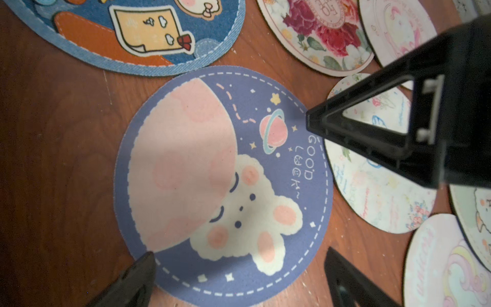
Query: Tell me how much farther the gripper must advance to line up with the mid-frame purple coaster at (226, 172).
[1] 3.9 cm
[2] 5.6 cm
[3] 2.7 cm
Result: [2]
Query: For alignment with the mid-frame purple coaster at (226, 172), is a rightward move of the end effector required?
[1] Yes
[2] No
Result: [2]
